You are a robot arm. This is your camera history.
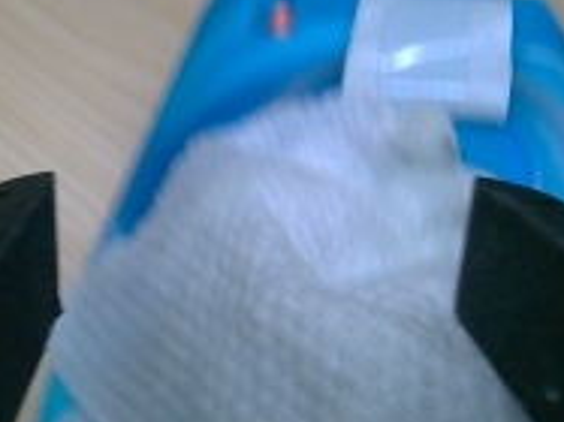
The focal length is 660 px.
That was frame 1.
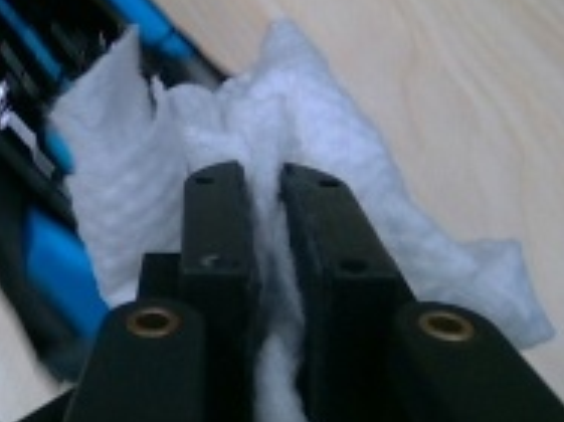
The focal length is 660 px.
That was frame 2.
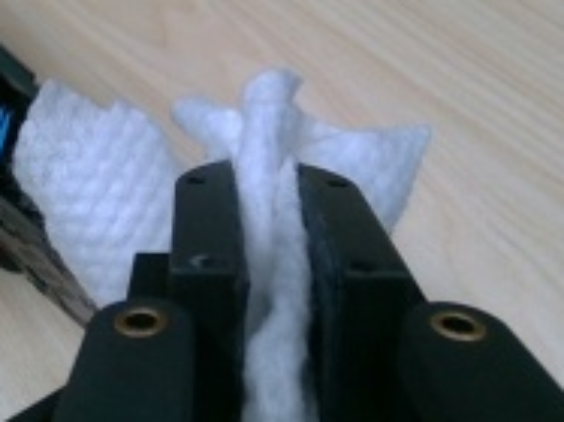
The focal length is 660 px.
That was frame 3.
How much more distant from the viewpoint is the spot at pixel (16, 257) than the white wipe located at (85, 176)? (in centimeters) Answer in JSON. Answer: {"estimate_cm": 6.4}
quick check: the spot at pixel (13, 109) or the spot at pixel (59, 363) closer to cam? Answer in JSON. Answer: {"estimate": "spot at pixel (13, 109)"}
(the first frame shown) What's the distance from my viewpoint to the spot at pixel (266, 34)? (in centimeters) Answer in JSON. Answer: {"estimate_cm": 17.6}
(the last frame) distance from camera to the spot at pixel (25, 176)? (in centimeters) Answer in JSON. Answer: {"estimate_cm": 12.1}
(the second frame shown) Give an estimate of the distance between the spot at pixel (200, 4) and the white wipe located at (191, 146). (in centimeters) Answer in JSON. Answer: {"estimate_cm": 9.5}
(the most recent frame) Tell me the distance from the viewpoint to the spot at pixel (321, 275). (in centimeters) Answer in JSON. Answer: {"estimate_cm": 8.4}
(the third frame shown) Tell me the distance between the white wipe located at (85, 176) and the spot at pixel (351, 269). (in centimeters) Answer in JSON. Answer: {"estimate_cm": 5.6}
